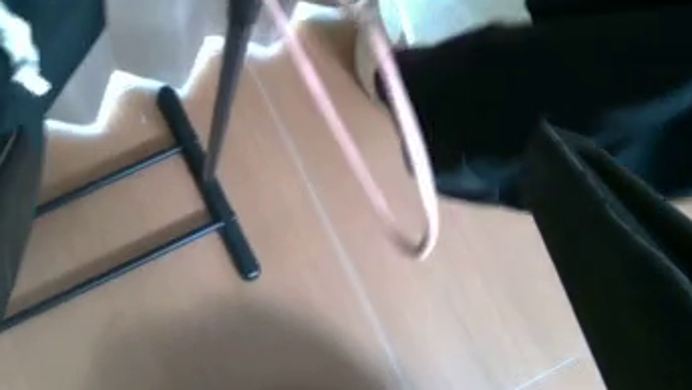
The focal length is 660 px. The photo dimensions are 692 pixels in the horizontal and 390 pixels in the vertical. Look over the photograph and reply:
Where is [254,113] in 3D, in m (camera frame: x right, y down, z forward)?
(-0.185, -0.164, 1.304)

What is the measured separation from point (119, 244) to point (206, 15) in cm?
45.1

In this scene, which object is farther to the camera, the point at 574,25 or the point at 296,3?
the point at 296,3

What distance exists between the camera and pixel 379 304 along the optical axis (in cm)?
129.6

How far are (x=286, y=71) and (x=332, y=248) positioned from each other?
36.9 centimetres

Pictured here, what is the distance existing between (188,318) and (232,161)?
0.311 meters

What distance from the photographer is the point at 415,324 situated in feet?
4.287

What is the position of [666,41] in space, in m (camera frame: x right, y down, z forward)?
(0.145, -0.072, 0.329)

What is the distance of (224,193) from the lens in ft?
4.061

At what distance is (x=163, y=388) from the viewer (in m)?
1.166

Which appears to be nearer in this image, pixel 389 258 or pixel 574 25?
pixel 574 25

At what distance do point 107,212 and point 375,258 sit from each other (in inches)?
20.47

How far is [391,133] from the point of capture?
1367 mm

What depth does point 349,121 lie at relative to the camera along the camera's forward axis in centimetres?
135.1

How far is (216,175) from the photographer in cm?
123.4

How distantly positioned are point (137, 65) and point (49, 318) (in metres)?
0.489

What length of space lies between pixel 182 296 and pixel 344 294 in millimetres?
309

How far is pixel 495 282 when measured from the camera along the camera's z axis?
1.365m

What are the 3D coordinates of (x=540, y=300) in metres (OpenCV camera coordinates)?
(0.371, 0.205, 1.381)

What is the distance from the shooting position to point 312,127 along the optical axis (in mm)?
1329

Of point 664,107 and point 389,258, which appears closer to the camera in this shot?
point 664,107
